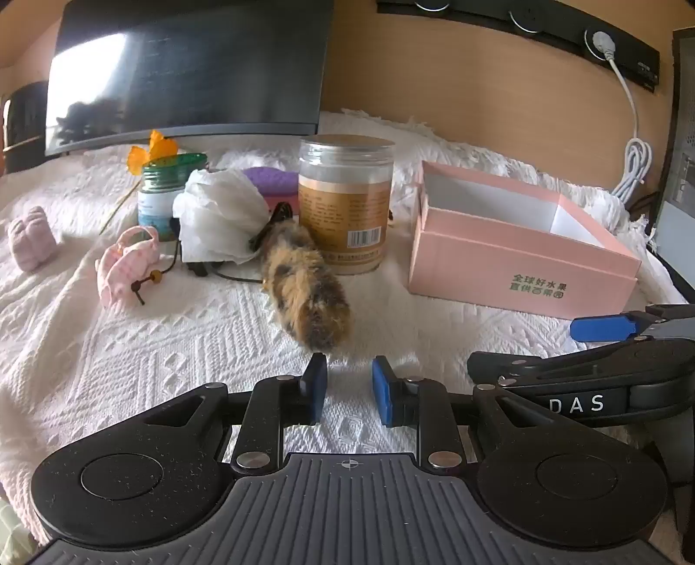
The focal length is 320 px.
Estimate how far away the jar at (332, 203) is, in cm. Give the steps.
Actual span ≈ 7.0 cm
Endpoints: (298, 202), (388, 207)
Span in the image = √((388 − 298)² + (207 − 202)²) = 90 px
Distance = focal length × actual span ÷ span in the image = 320 × 7.0 ÷ 90 = 24.9 cm
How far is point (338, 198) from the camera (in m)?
0.23
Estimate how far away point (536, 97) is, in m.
0.38
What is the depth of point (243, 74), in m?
0.35
